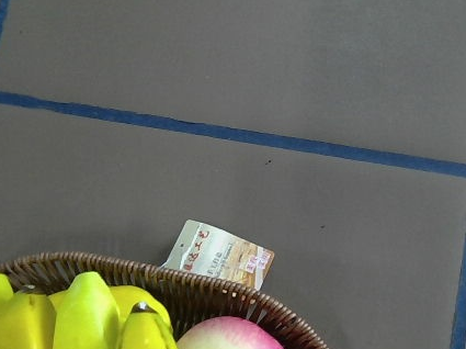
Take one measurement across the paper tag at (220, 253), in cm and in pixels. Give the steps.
True size ≈ 7.2 cm
Edges: (176, 243), (269, 266)
Size in the image = sqrt((269 - 176)^2 + (266 - 243)^2) = 96 px
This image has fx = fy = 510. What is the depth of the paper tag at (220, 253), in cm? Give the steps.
Distance from the camera = focal length * true size / size in the image = 510 * 7.2 / 96 = 38.2 cm
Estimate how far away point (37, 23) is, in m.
0.415
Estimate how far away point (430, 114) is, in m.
0.387
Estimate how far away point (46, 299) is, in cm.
30.1
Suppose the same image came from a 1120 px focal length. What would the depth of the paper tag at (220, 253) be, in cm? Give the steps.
Distance from the camera = focal length * true size / size in the image = 1120 * 7.2 / 96 = 84.0 cm
